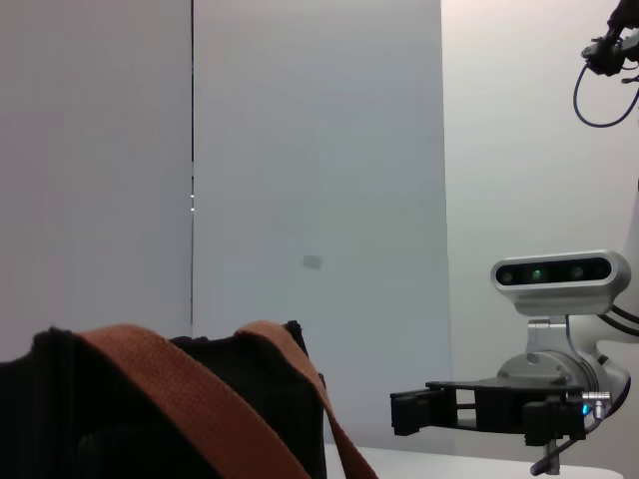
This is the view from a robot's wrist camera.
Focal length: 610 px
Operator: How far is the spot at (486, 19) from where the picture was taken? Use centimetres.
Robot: The spot at (486, 19) sits 166.9 cm from the camera.
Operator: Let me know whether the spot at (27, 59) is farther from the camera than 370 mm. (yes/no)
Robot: Yes
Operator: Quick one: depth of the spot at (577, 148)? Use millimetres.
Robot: The distance from the camera to the spot at (577, 148) is 1625 mm.
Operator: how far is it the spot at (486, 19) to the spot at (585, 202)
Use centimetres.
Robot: A straight line from the spot at (486, 19) to the spot at (585, 202) would be 56.1 cm long.
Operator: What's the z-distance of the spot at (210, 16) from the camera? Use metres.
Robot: The spot at (210, 16) appears at a camera distance of 0.961 m.
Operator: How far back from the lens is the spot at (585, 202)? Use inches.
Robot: The spot at (585, 202) lies at roughly 63.8 in from the camera.
